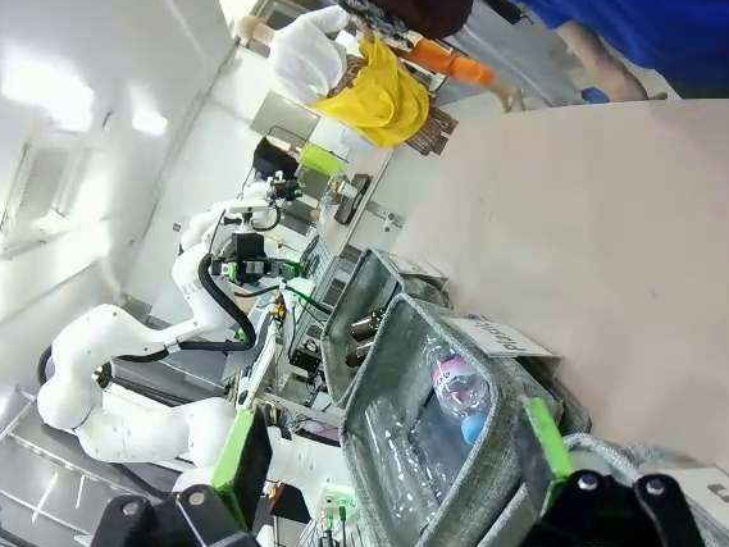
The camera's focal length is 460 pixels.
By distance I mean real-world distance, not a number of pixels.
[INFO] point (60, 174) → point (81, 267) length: 1.0 m
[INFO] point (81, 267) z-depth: 3.2 m
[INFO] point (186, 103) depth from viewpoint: 4.3 m
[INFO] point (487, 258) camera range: 0.6 m
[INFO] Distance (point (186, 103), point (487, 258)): 4.6 m
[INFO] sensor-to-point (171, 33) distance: 3.2 m
